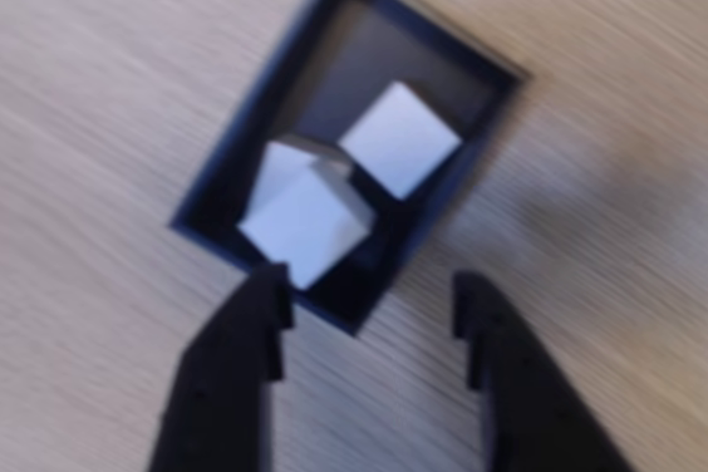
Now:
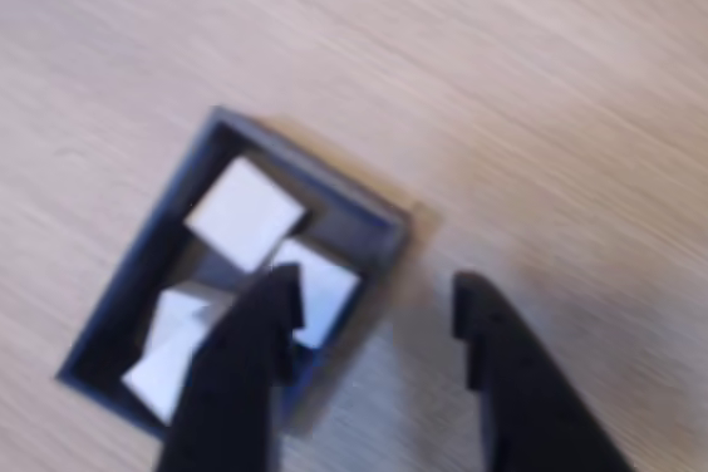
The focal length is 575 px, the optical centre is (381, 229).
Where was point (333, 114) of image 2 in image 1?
out of view
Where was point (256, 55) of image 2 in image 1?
out of view
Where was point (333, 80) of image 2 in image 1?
out of view
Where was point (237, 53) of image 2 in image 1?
out of view
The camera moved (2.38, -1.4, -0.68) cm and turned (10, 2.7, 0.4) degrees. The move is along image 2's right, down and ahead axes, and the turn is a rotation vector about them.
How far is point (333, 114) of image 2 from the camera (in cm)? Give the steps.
Same point in image 1: out of view, so can't triangulate
Depth by eye: about 16.2 cm
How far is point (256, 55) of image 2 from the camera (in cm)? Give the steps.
Same point in image 1: out of view, so can't triangulate
Depth by eye: about 16.2 cm
